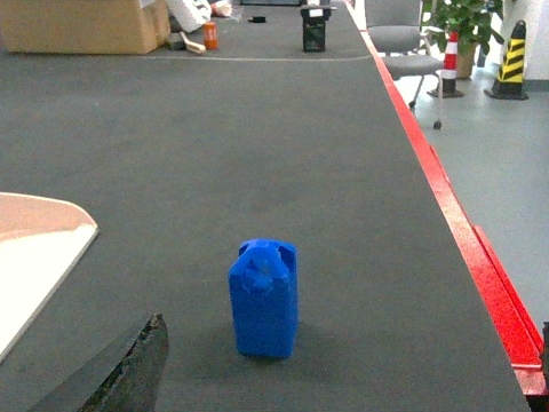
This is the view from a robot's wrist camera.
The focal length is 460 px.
pixel x=387, y=100 or pixel x=379, y=404 in front - pixel x=379, y=404
more distant of pixel x=254, y=410 / pixel x=38, y=210 - pixel x=38, y=210
pixel x=206, y=120 ↔ pixel x=49, y=185 distance - 34.3 cm
3D distance between pixel x=327, y=101 and pixel x=38, y=210 - 66.7 cm
pixel x=327, y=101 depth estimate - 102.8 cm
